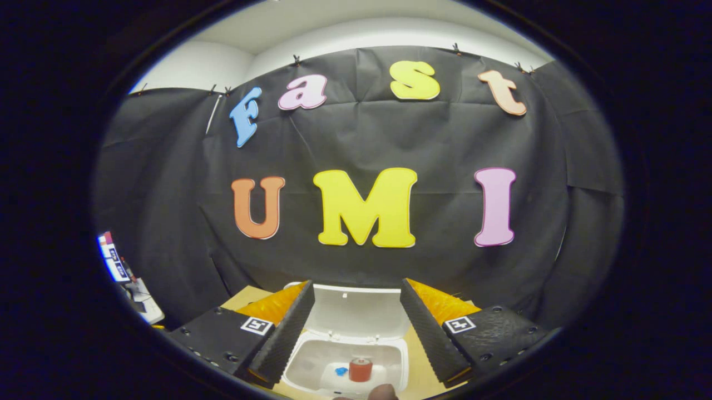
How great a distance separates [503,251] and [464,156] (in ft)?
1.401

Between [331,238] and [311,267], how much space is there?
0.174 m

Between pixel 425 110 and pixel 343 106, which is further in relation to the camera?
pixel 343 106

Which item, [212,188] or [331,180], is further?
[212,188]

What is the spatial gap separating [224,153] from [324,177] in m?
0.594

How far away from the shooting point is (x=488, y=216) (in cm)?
46.8

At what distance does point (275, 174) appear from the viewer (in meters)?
0.643

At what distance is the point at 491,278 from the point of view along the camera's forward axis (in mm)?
505

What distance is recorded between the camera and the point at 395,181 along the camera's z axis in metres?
0.553

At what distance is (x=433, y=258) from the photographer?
54.7cm

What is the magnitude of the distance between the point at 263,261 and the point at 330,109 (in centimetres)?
78.0

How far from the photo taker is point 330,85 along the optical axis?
1.860ft

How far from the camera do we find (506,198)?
1.442ft

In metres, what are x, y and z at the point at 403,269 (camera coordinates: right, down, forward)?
(0.161, 0.250, 0.576)

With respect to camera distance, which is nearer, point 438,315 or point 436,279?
point 438,315

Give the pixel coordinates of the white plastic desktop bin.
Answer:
(345, 361)

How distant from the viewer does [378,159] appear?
561mm

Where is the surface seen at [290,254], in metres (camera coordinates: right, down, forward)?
(-0.267, 0.217, 0.654)
